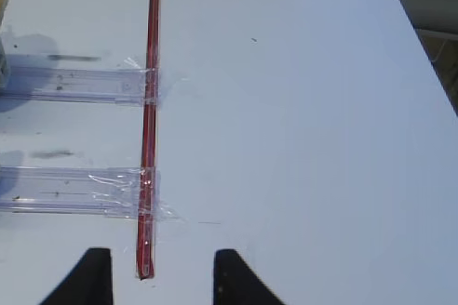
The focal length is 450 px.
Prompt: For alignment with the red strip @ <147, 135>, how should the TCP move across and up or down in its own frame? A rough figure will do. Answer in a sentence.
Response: Move 1 cm left and 4 cm down.

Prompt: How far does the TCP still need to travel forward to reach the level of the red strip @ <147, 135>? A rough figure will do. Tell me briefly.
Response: 25 cm from the fingertips.

